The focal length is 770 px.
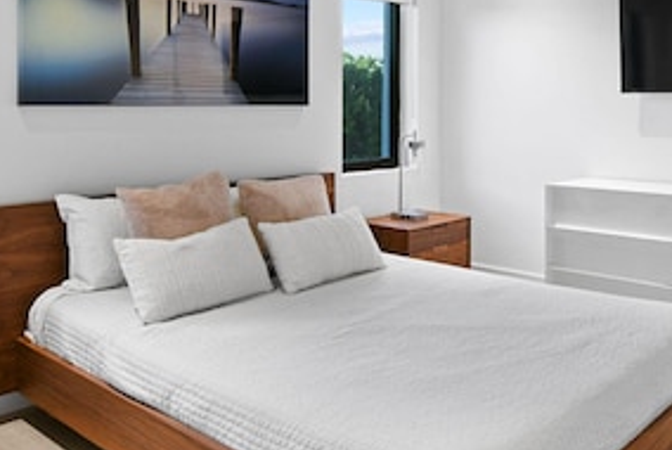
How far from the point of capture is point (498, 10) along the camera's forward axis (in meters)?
4.92

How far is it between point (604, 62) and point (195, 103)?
2427 millimetres

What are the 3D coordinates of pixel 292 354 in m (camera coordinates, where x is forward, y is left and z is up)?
(2.45, 0.13, -0.39)

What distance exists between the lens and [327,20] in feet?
14.4

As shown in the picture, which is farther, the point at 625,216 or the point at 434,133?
the point at 434,133

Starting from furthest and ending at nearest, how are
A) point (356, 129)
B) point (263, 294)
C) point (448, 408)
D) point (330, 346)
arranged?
point (356, 129) > point (263, 294) > point (330, 346) > point (448, 408)

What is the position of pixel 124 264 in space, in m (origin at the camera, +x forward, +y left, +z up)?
(2.91, 0.77, -0.13)

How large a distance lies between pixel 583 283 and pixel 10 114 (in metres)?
3.00

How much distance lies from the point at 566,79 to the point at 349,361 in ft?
9.73

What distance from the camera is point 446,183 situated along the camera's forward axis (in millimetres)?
5418

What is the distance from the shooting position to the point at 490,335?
2.60 m

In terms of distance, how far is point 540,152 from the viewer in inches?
190

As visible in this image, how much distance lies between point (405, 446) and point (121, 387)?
1144mm

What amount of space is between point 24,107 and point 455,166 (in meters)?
3.01

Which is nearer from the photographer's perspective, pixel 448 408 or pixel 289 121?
pixel 448 408

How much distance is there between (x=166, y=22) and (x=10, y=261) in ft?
4.14

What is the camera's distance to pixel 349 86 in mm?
4870

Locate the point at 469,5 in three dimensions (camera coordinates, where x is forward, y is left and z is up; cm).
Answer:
(508, -91, 150)

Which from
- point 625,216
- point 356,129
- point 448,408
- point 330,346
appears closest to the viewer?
point 448,408

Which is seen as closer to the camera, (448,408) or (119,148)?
(448,408)

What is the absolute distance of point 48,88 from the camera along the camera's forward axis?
3.23 meters

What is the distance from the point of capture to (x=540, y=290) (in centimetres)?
315

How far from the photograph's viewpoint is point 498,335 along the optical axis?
260 centimetres
